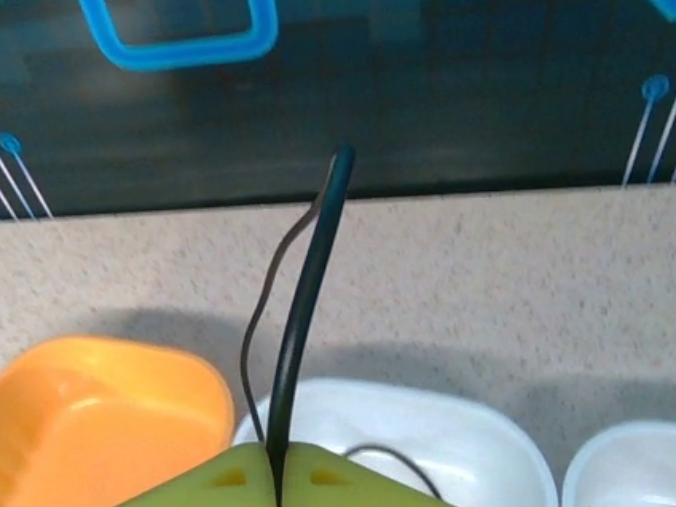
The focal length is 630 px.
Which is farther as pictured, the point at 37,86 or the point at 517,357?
the point at 37,86

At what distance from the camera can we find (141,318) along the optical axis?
47.4 centimetres

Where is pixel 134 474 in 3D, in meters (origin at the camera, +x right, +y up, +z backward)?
(-0.130, -0.142, -0.389)

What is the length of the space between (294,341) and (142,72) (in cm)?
40.4

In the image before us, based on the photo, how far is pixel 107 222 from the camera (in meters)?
0.546

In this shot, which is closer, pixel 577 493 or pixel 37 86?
pixel 577 493

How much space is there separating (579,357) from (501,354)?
0.160 ft

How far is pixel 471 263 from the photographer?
0.482m

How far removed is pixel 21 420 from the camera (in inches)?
15.16

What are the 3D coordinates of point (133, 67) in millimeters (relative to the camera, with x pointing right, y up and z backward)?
(-151, 137, -446)

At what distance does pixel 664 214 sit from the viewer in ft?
1.633

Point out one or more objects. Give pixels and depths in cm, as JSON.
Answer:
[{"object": "empty orange tray", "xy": [31, 458], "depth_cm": 39.2}]

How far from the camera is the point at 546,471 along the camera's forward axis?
314 millimetres

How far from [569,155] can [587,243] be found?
7.2cm

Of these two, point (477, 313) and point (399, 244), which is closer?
point (477, 313)

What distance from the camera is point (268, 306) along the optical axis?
47.1 cm

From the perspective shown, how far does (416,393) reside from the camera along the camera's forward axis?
0.347 m

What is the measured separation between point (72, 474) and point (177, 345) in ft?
0.370
